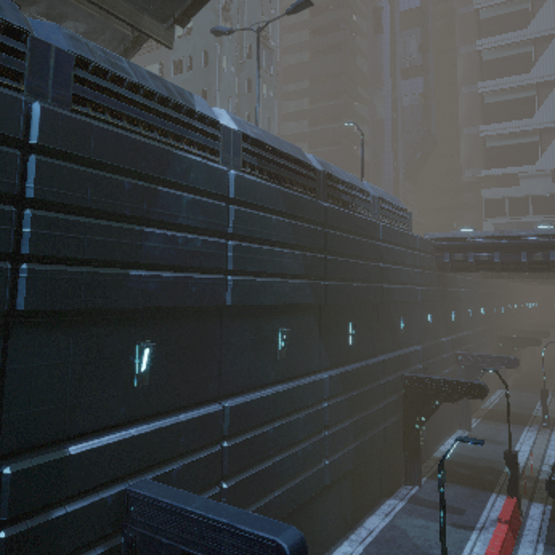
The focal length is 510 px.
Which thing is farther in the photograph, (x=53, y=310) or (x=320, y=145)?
(x=320, y=145)

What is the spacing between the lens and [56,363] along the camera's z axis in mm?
9020

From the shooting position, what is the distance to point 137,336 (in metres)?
10.7

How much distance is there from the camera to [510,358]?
34.9 m

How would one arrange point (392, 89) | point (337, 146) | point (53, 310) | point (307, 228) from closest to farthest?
point (53, 310)
point (307, 228)
point (337, 146)
point (392, 89)

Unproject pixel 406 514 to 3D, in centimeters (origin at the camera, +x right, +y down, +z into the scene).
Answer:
(500, 924, 2260)

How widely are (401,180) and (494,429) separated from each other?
38.7 m

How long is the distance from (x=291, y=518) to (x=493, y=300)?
1649 inches

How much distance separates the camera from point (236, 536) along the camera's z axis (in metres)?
9.00

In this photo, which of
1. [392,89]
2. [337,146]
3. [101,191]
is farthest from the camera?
[392,89]

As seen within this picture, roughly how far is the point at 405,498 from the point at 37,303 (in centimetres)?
2047

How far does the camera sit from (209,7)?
1420 inches

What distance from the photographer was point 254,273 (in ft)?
47.5

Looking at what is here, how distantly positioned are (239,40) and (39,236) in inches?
1517

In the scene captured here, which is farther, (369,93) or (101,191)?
(369,93)

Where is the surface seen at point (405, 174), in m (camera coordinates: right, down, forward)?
(16.81, -14.30, 69.65)

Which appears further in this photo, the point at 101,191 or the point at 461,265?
the point at 461,265

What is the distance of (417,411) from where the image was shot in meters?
25.5

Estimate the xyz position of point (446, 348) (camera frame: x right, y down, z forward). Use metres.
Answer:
(10.40, 4.17, 34.30)

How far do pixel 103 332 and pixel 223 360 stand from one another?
420 centimetres

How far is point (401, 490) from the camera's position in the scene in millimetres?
25167

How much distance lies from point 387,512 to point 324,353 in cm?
812

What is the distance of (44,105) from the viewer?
8323 millimetres
